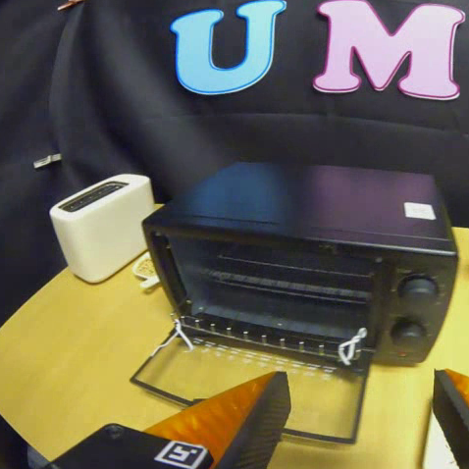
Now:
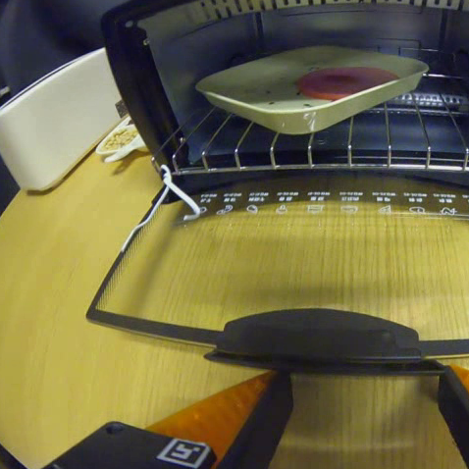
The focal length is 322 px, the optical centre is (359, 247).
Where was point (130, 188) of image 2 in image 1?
[155, 310]
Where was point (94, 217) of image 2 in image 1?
[130, 322]
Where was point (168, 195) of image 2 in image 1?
[178, 334]
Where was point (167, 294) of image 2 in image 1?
[170, 383]
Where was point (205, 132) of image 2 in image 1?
[205, 297]
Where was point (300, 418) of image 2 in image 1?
hidden
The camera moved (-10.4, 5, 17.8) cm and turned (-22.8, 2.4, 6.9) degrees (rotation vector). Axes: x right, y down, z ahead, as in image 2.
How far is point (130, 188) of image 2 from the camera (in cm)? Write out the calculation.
Same point in image 1: (155, 310)
Lens distortion: too large to triangulate
Depth ≈ 26.2 cm
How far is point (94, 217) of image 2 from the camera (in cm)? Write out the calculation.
Same point in image 1: (130, 322)
Lens distortion: too large to triangulate
Depth ≈ 24.1 cm
